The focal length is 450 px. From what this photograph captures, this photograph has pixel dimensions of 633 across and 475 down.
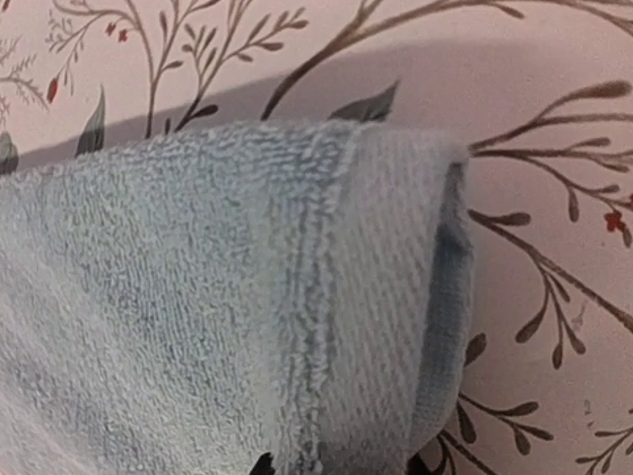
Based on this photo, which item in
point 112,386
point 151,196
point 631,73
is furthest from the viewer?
point 112,386

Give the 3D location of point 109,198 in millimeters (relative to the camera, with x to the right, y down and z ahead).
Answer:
(-51, -10, 102)

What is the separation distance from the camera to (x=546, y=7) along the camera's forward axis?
0.067 m

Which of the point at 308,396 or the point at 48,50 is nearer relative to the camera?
the point at 308,396

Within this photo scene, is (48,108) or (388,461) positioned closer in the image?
(388,461)

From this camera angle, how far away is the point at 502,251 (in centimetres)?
7.8

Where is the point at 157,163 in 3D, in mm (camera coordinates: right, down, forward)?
(-35, -16, 93)

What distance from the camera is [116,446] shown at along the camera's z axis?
12.6 centimetres

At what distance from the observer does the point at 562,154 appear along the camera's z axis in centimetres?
7.0

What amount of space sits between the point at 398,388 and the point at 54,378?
0.129 m

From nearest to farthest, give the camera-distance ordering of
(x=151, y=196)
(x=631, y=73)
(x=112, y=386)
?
(x=631, y=73) < (x=151, y=196) < (x=112, y=386)

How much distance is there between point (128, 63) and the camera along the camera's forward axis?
0.355 feet

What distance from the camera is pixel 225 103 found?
0.097 meters

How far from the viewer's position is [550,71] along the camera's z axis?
69 millimetres

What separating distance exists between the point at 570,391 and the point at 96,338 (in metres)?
0.121

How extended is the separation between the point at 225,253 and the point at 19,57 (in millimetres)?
124

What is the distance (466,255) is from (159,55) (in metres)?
0.087

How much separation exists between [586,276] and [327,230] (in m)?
0.049

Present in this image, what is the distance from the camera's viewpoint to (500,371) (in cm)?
8.1

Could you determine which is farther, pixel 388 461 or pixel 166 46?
pixel 166 46

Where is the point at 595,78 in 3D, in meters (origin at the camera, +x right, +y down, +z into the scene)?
(0.049, -0.029, 0.066)

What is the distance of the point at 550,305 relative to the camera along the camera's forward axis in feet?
0.246
